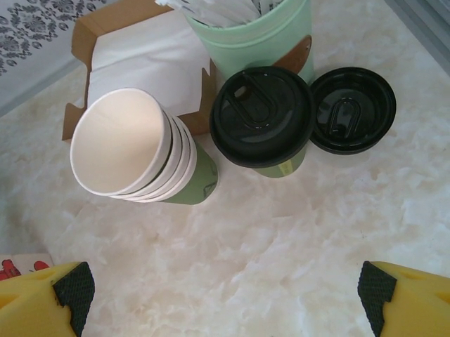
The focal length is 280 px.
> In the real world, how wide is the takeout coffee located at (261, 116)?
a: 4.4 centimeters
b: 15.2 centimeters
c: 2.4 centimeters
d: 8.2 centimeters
d: 8.2 centimeters
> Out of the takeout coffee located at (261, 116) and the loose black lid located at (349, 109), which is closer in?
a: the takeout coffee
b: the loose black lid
a: the takeout coffee
